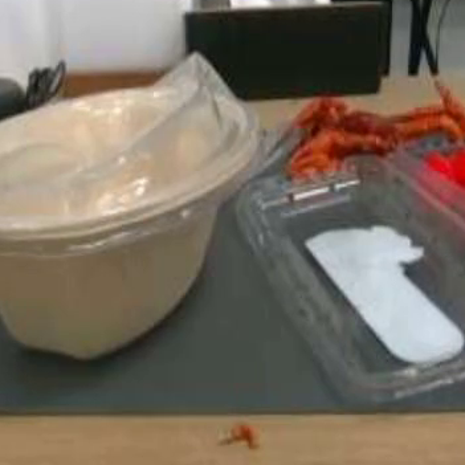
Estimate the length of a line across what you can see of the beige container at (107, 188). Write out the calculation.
Physical size ~ 13.1 cm
Edge pixels: (52, 105), (182, 301)
Size in pixels = sqrt((182 - 52)**2 + (301 - 105)**2) = 235 px
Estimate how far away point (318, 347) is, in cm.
29.5
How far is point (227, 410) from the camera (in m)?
0.27
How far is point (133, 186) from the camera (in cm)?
26.6
